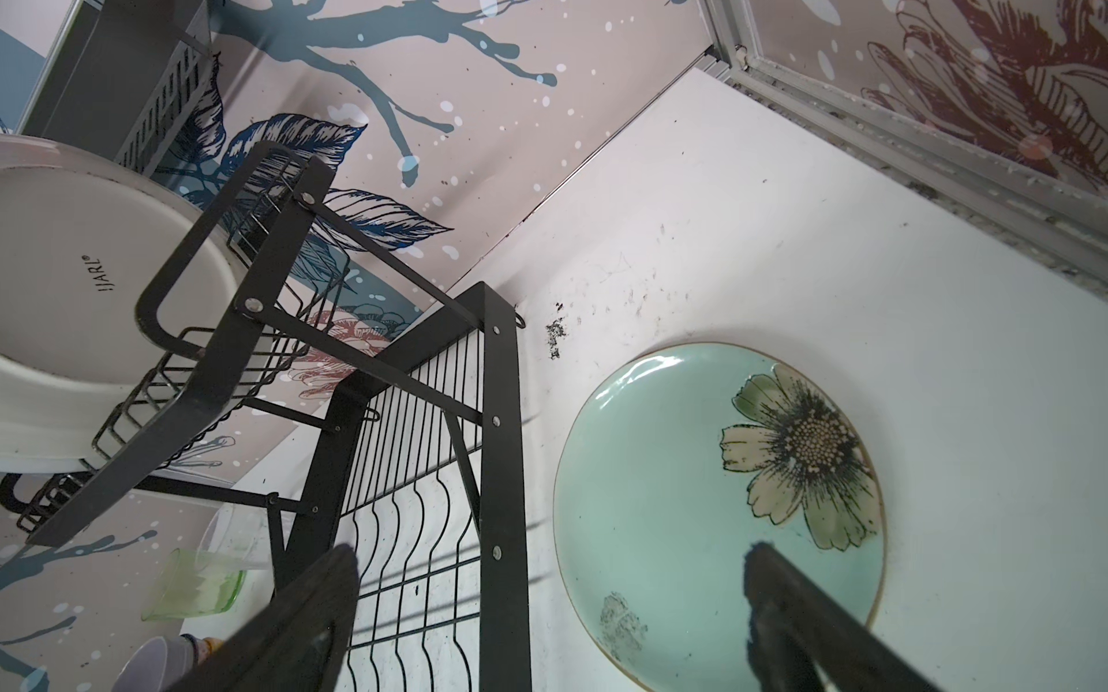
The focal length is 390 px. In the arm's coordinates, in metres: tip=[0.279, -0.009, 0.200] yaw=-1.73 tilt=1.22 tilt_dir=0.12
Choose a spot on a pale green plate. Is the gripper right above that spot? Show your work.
Pale green plate: pixel (675, 486)
Where the gripper would land: (754, 615)
Offset right in the image ≈ -0.026 m
Offset up in the image ≈ 0.069 m
Image right, in the arm's axes = (cos(yaw), sin(yaw)) = (cos(-1.73), sin(-1.73)) = (-0.159, -0.987)
Image up, in the arm's axes = (-sin(yaw), cos(yaw)) = (0.987, -0.159)
Move = offset right · image right + offset up · image up = -0.026 · (-0.159, -0.987) + 0.069 · (0.987, -0.159) = (0.072, 0.015) m
New position = tip + move = (0.279, -0.009) + (0.072, 0.015) = (0.351, 0.006) m
Length of the move = √(0.072² + 0.015²) = 0.074 m
Lined up (within 0.02 m)? 0.074 ≥ 0.02, so no
